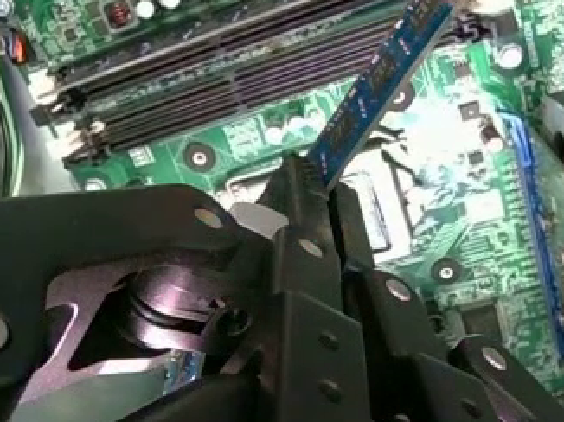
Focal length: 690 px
I want the one farther from the camera, point (277, 313) or point (511, 244).
point (511, 244)
How far is point (213, 73) from where the picture was taken, in cm?
23.9
I'd like to know the distance between point (307, 336) and point (213, 73). Answer in cm.
16.0
Camera-to-point (424, 313) range, in cm?
12.8
how far away is point (307, 336) from the camera in this shot
Answer in cm.
9.6
how far is it point (424, 313) to point (277, 313)
Answer in cm.
3.9
